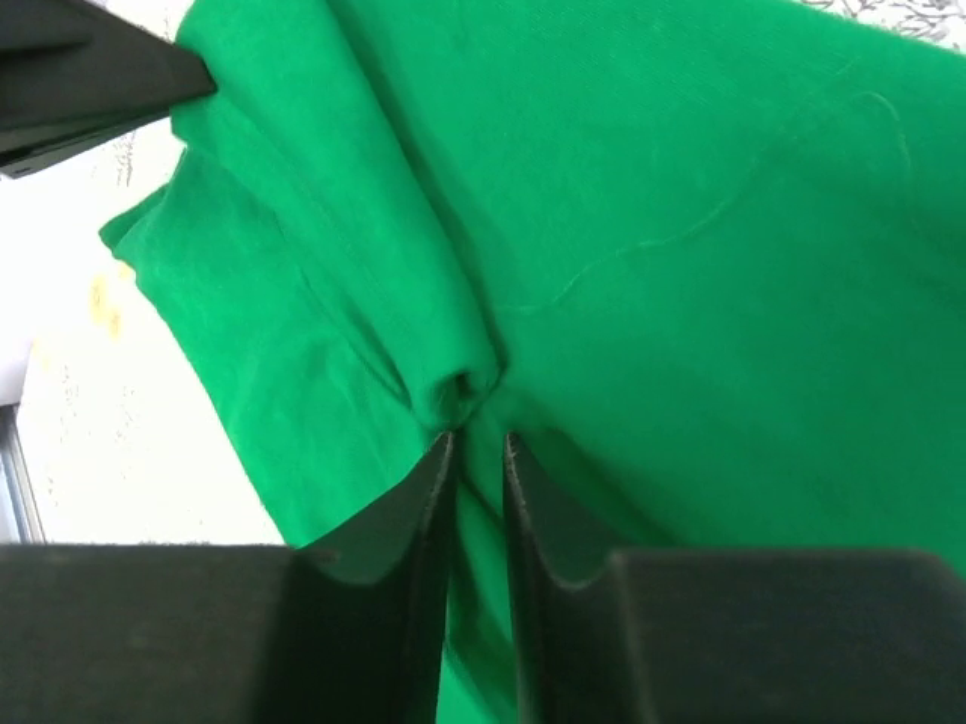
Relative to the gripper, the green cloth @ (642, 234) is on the right.
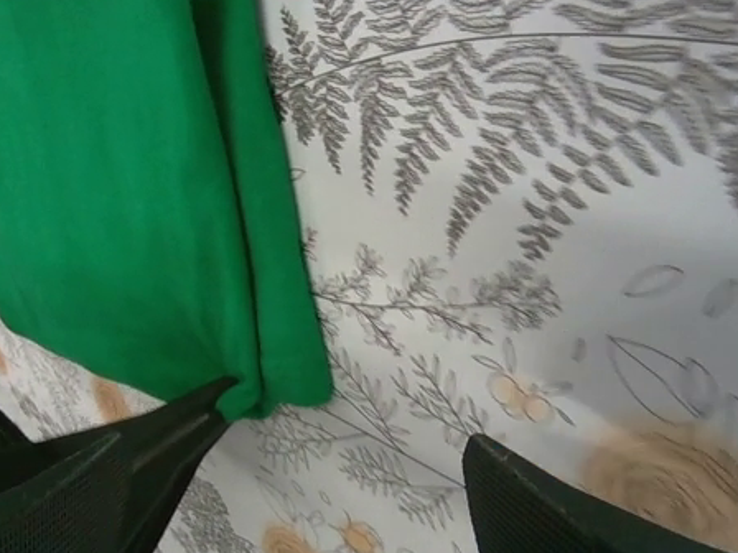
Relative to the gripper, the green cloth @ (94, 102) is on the left.
